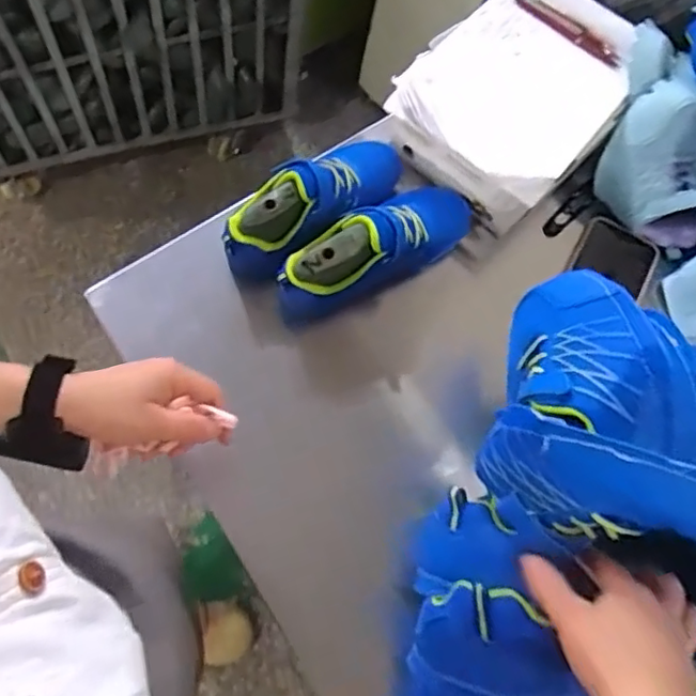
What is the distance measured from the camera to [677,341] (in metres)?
0.557

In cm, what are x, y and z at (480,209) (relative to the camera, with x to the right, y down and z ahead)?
(14.5, -16.0, 69.9)

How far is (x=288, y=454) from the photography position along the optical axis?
0.823 metres

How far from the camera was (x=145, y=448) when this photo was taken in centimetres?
45.3

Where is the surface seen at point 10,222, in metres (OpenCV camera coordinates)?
(-0.848, -0.312, 1.441)

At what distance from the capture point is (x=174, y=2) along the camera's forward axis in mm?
1024

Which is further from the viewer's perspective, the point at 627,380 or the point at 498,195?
the point at 498,195

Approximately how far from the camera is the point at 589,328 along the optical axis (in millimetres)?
491

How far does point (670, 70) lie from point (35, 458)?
740mm

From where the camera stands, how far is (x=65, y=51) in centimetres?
106.6

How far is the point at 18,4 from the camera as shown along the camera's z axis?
0.927 metres

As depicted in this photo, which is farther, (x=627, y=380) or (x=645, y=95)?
(x=645, y=95)

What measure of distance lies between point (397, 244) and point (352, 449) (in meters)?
0.314

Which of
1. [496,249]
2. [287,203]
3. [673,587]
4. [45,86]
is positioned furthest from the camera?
[45,86]

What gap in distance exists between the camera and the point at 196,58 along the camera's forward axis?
46.89 inches

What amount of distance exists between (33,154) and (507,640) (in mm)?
1331

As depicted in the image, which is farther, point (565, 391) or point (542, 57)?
point (542, 57)

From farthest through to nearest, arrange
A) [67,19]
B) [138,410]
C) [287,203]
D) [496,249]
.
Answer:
1. [67,19]
2. [496,249]
3. [287,203]
4. [138,410]

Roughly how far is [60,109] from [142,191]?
1.289 feet

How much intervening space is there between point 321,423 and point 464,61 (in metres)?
0.471

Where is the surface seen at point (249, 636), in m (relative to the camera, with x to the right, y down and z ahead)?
(-0.194, 0.515, 1.279)

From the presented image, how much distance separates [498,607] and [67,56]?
1.139 metres

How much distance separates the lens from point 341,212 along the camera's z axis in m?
0.646
